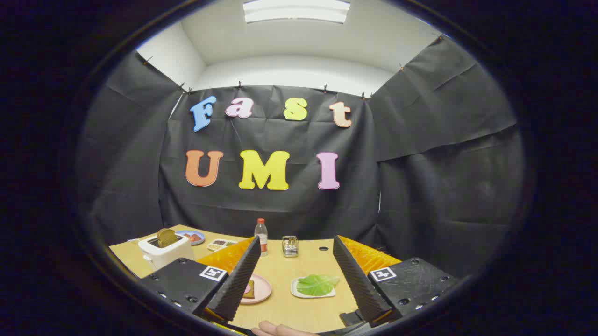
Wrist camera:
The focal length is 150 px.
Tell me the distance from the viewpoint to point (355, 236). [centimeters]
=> 102 centimeters
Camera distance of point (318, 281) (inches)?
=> 15 inches
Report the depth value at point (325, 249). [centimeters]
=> 72 centimeters
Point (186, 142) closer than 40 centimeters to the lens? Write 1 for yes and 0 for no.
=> 0
